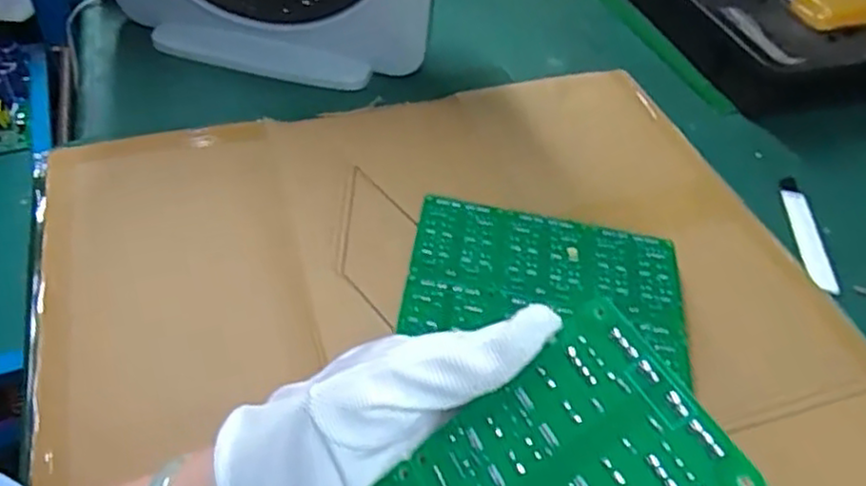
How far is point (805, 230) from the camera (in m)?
0.629
